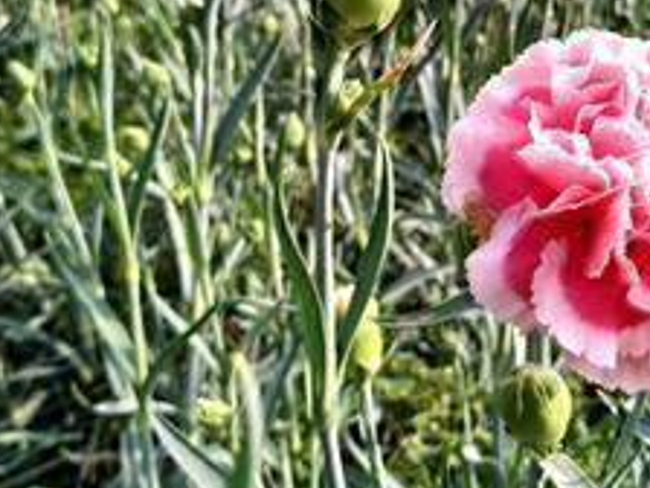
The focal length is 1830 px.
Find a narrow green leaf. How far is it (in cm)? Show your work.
Location: (372, 254)
Endpoints: (343, 358), (387, 146)
Apparent span = √((387 - 343)² + (358 - 146)²) = 217 px
Actual span ≈ 4.9 cm
Depth = focal length × actual span / apparent span = 1830 × 4.9 / 217 = 41.3 cm
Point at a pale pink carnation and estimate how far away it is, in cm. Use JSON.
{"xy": [616, 201], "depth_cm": 38.6}
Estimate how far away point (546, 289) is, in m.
0.382
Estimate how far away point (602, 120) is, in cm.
39.3
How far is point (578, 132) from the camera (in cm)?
39.4
